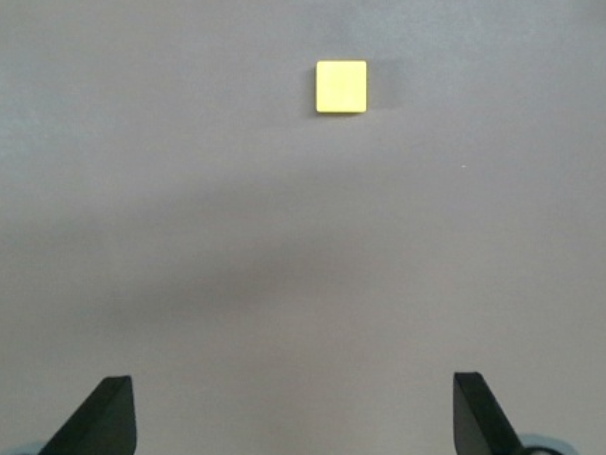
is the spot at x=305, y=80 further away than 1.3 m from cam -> nope
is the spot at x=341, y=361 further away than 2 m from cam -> nope
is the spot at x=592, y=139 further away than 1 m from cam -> nope
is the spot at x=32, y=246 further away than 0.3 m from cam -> yep
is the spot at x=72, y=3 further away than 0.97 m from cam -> nope
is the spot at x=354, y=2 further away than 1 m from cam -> nope
